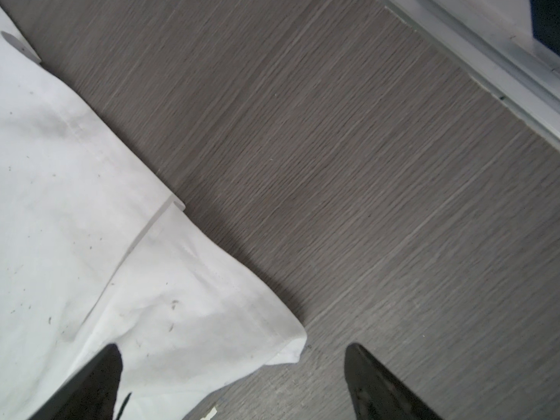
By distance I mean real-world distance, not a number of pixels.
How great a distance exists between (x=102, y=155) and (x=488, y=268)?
274mm

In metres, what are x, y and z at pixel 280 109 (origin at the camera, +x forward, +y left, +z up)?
(0.182, 0.001, 0.066)

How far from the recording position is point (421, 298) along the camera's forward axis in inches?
6.94

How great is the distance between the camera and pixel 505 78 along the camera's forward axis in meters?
0.18

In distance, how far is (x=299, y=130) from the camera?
0.594 ft

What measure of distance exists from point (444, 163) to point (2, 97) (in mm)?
359

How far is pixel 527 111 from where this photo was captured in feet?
0.58

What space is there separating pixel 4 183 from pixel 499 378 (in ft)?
1.29

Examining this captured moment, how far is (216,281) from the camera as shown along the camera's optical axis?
0.597 ft

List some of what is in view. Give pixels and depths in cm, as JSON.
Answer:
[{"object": "rail", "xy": [520, 76], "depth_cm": 17.7}]

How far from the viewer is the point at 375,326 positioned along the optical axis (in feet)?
0.58

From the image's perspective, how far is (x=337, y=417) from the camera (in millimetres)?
179

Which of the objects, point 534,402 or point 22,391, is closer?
point 534,402

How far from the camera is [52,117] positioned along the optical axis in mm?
192

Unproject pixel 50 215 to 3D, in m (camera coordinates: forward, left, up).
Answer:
(0.192, 0.197, -0.005)

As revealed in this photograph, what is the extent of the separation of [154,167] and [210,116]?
57 mm
